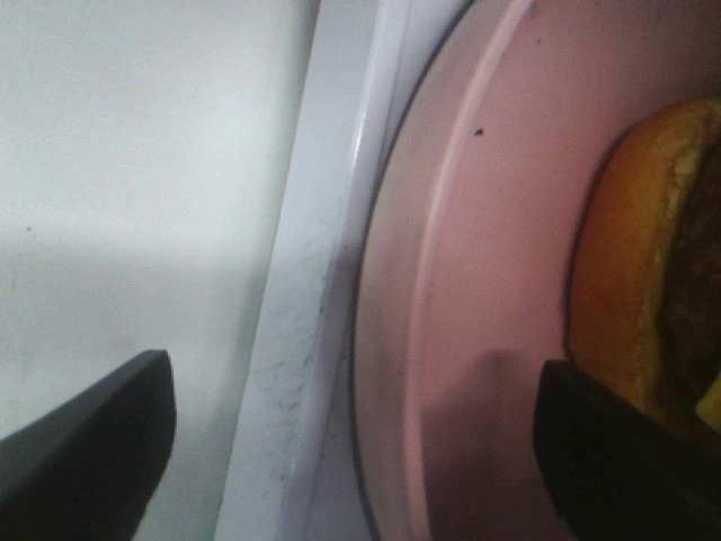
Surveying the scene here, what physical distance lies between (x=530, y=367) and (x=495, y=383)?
0.013 m

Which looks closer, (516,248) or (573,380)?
(573,380)

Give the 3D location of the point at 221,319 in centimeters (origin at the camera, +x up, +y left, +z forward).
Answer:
(-1.8, 3.6, 14.6)

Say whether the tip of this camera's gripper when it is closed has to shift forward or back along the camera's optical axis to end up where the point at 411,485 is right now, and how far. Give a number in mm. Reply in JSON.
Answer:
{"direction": "back", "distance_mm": 31}

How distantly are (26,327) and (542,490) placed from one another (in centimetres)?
13.2

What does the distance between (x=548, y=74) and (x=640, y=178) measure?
0.035 meters

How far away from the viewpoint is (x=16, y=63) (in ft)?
0.387

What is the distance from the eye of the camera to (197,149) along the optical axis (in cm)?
13.9

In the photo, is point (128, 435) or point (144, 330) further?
point (144, 330)

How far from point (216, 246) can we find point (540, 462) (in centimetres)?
9.1

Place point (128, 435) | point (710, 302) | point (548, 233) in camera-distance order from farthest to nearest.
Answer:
point (548, 233) → point (710, 302) → point (128, 435)

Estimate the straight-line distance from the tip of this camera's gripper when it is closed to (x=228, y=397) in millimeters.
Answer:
47

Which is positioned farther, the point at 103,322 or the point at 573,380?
the point at 103,322

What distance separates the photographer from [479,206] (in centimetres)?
13.4

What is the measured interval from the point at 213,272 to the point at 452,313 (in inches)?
2.39

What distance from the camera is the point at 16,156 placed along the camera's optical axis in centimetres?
12.0

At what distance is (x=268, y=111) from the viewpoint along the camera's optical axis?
148mm

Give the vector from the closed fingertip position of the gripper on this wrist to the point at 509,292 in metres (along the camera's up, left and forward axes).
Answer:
(0.021, -0.038, 0.023)

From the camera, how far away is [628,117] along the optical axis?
157 millimetres

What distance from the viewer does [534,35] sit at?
0.432ft

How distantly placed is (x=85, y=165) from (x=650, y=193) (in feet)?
0.437

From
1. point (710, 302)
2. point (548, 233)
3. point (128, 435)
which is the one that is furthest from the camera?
point (548, 233)

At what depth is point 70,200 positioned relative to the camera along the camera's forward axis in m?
0.126

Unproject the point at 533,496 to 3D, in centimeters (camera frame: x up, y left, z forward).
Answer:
(-6.5, -4.5, 14.9)

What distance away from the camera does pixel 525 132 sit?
5.45 inches

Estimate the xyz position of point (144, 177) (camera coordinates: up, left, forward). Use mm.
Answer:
(17, 51, 133)

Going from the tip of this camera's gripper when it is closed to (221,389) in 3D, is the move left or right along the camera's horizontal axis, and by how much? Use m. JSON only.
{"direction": "left", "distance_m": 0.037}
